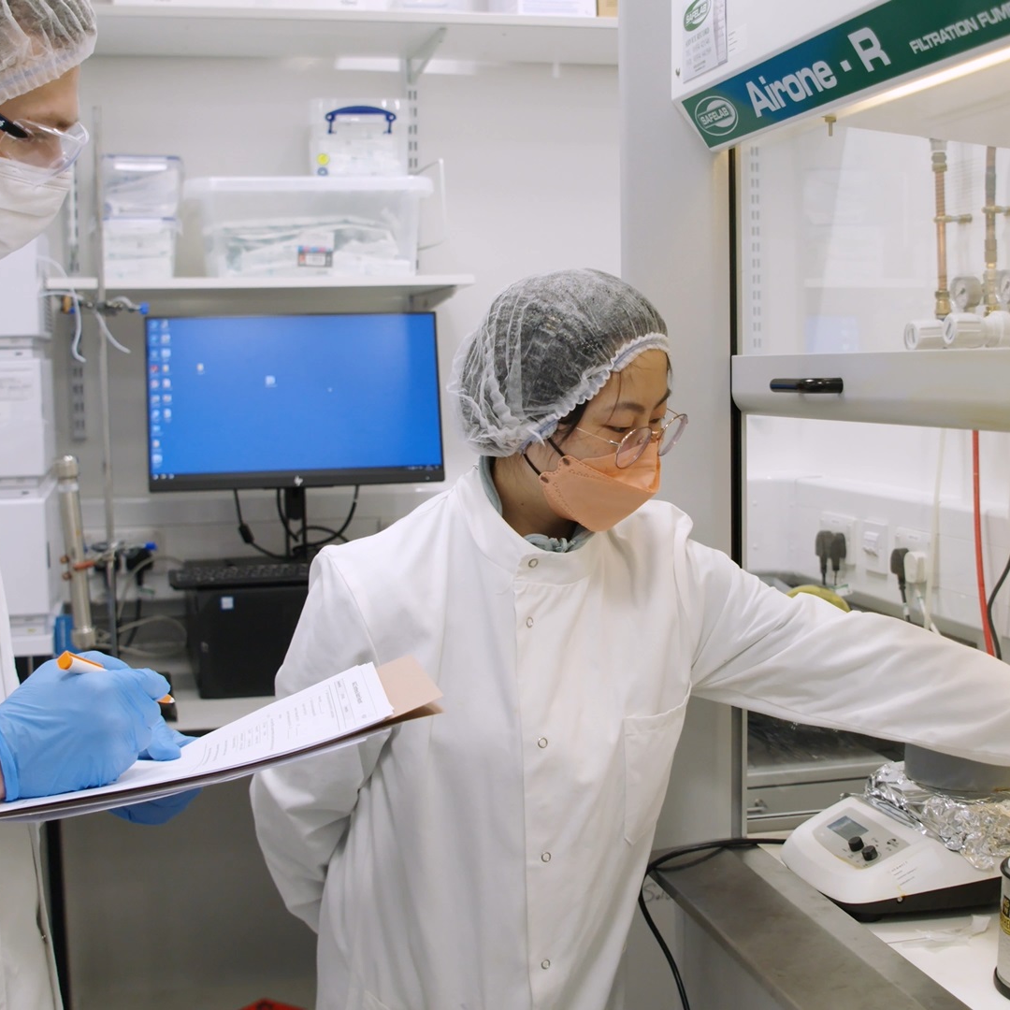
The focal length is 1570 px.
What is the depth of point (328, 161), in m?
2.702
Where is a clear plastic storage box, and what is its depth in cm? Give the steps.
Position in the image: (310, 225)
Opposite edges: (200, 223), (419, 225)
Span in the image = √((419 − 200)² + (225 − 223)²) = 219 px
Physical span ≈ 37.0 cm
Depth = focal length × physical span ÷ span in the image = 1570 × 37.0 ÷ 219 = 265.3 cm
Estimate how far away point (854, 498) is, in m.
2.215
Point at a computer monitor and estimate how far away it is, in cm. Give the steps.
Position in the image: (293, 399)
Opposite edges: (150, 403), (437, 399)
Span in the image = √((437 − 150)² + (403 − 399)²) = 287 px
Physical span ≈ 48.8 cm
Depth = focal length × physical span ÷ span in the image = 1570 × 48.8 ÷ 287 = 267.0 cm
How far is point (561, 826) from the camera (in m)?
1.522
